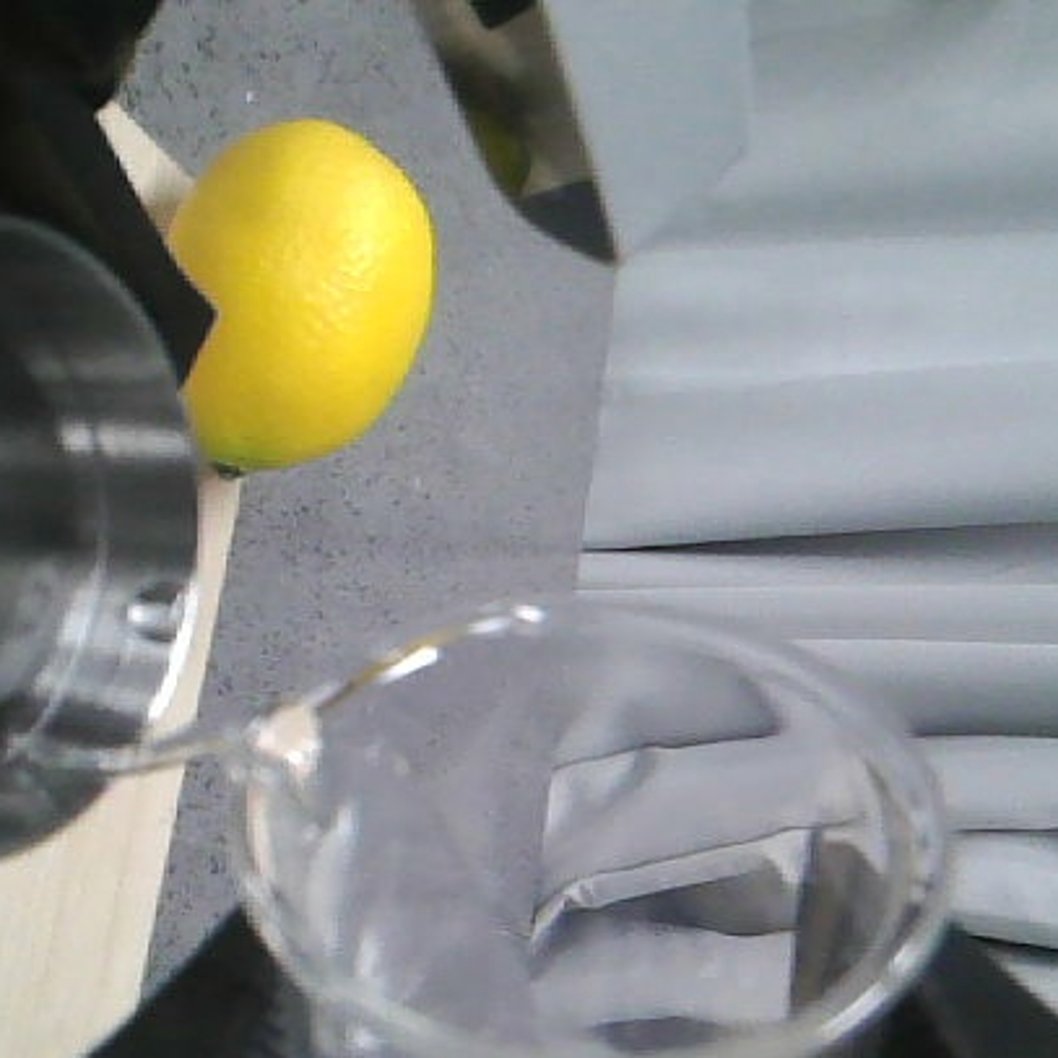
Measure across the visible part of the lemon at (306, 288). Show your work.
Real size ≈ 7.6 cm
Endpoints: (287, 124), (327, 454)
Size in the image = √((327 − 287)² + (454 − 124)²) = 332 px
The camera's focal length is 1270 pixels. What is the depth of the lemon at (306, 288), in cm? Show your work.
Depth = focal length × real size ÷ size in the image = 1270 × 7.6 ÷ 332 = 29.1 cm
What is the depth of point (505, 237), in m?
0.578
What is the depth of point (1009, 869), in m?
0.547
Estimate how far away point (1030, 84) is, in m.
0.694
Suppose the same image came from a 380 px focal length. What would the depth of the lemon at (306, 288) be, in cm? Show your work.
Depth = focal length × real size ÷ size in the image = 380 × 7.6 ÷ 332 = 8.7 cm
